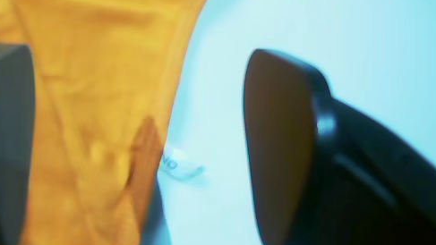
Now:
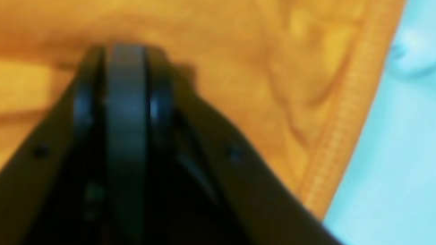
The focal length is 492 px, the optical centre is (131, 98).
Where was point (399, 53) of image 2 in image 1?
[172, 165]
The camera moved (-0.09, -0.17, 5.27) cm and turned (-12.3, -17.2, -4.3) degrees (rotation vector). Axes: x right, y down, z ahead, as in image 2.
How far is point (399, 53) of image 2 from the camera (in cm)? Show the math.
Match in image 1: (172, 165)
Lens distortion: small
Without the rotation = (172, 165) rotated by (12.3, 17.2, 4.3) degrees = (327, 68)
Shift in x = 327 − 399 = -72 px
Pixels from centre = 327 − 131 = 196 px
Depth = (focal length × move right − pixels from centre × move ahead) / shift = (492 × (-0.09) − 196 × 5.27) / (-72) = (-44.28 − 1032.92) / (-72) = -1077.2 / (-72) = 15.0 cm
